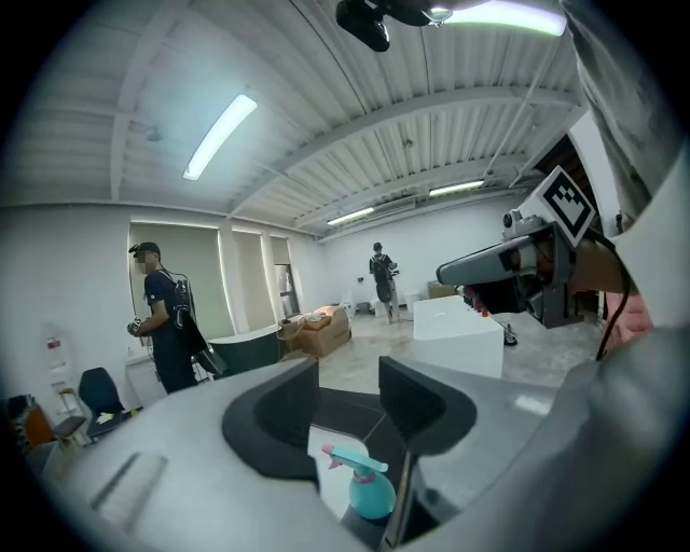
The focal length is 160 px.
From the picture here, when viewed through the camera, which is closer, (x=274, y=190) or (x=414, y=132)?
(x=414, y=132)

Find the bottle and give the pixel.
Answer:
(367,487)

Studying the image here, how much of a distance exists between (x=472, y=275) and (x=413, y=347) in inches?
94.21

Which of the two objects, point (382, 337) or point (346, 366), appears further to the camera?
point (382, 337)

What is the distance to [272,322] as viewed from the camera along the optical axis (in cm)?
333.3

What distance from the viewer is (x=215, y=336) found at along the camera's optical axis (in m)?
2.145

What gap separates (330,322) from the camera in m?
2.637

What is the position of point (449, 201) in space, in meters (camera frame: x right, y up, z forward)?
(2.520, 1.865, 3.406)

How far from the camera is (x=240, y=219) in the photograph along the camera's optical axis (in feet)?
9.534

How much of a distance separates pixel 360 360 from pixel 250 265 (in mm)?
2797

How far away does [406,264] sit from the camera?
4.282m

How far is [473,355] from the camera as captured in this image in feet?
3.419

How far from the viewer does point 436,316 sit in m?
1.673

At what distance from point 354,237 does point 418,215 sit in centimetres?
196.8

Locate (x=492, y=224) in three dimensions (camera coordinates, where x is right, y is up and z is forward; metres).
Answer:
(3.714, 1.327, 3.225)

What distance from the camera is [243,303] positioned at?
265.8 cm

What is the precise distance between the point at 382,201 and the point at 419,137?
6.429ft

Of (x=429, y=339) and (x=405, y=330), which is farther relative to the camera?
(x=405, y=330)
